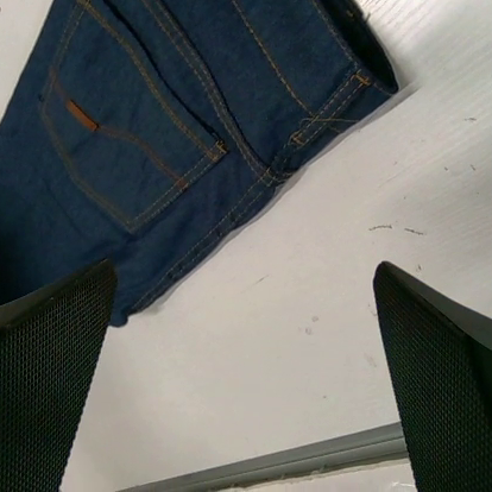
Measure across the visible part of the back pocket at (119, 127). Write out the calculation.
Physical size ≈ 14.7 cm
Opposite edges: (58, 51), (175, 196)
Size in the image = √((175 − 58)² + (196 − 51)²) = 186 px
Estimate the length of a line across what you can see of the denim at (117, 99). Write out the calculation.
Physical size ≈ 21.6 cm
Opposite edges: (47, 19), (232, 230)
Size in the image = √((232 − 47)² + (230 − 19)²) = 281 px
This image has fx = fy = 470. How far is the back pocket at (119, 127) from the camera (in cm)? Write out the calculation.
Distance = focal length × physical size ÷ size in the image = 470 × 14.7 ÷ 186 = 37.1 cm
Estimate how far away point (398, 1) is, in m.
0.244
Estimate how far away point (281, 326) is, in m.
0.389
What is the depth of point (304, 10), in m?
0.247
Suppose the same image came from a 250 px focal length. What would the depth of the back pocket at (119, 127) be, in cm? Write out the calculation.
Distance = focal length × physical size ÷ size in the image = 250 × 14.7 ÷ 186 = 19.8 cm
